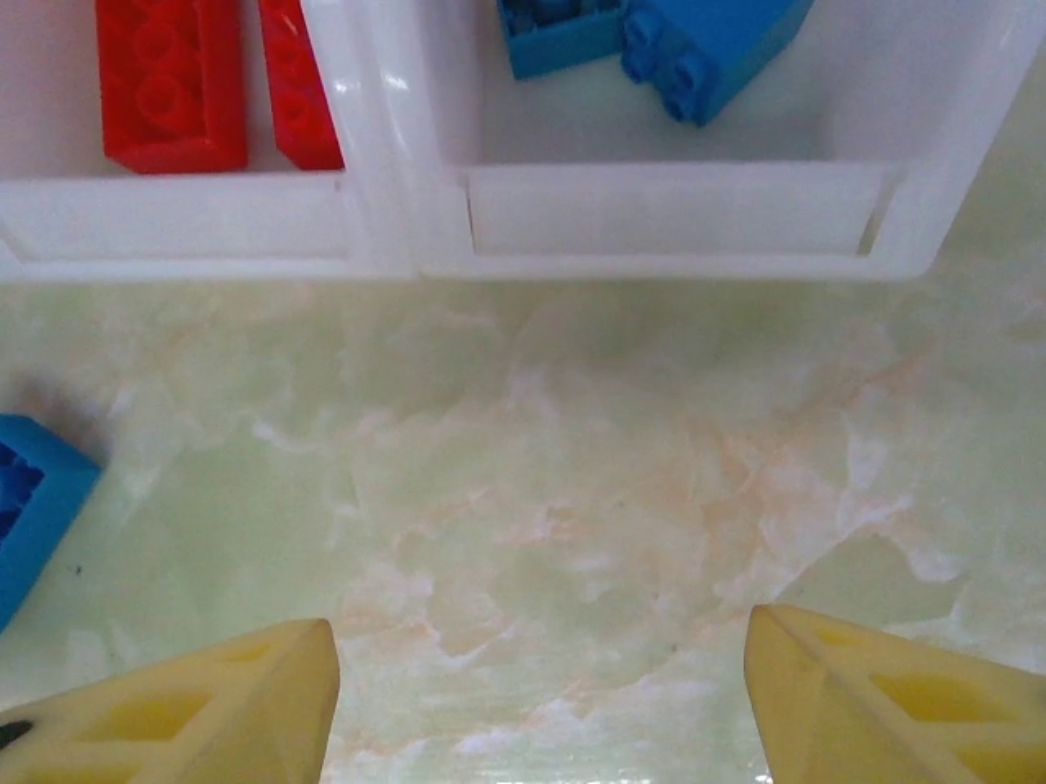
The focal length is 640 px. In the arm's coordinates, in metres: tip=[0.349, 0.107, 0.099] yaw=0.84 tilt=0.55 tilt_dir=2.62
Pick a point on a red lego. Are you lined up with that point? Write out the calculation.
Red lego: pixel (169, 53)
Spot straight below the gripper: (577, 552)
Gap right in the image ≈ -0.107 m
Gap up in the image ≈ 0.140 m
Image right, in the arm's axes = (cos(yaw), sin(yaw)) = (cos(0.84), sin(0.84)) = (0.667, 0.745)
Image up, in the arm's axes = (-sin(yaw), cos(yaw)) = (-0.745, 0.667)
Move = gap right * image right + gap up * image up = -0.107 * (0.667, 0.745) + 0.140 * (-0.745, 0.667) = (-0.176, 0.014) m
Goal = tip + move = (0.349, 0.107) + (-0.176, 0.014) = (0.173, 0.121) m
Distance to move = sqrt((-0.176)^2 + 0.014^2) = 0.177 m
Lined up (within 0.02 m)? 0.177 >= 0.02, so no
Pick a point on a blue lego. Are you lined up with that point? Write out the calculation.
Blue lego: pixel (49, 481)
Spot straight below the gripper: (577, 552)
Gap right in the image ≈ -0.144 m
Gap up in the image ≈ 0.023 m
Image right, in the arm's axes = (cos(yaw), sin(yaw)) = (cos(0.84), sin(0.84)) = (0.667, 0.745)
Image up, in the arm's axes = (-sin(yaw), cos(yaw)) = (-0.745, 0.667)
Move = gap right * image right + gap up * image up = -0.144 * (0.667, 0.745) + 0.023 * (-0.745, 0.667) = (-0.113, -0.092) m
Goal = tip + move = (0.349, 0.107) + (-0.113, -0.092) = (0.236, 0.015) m
Distance to move = sqrt((-0.113)^2 + (-0.092)^2) = 0.146 m
Lined up (within 0.02 m)? 0.146 >= 0.02, so no
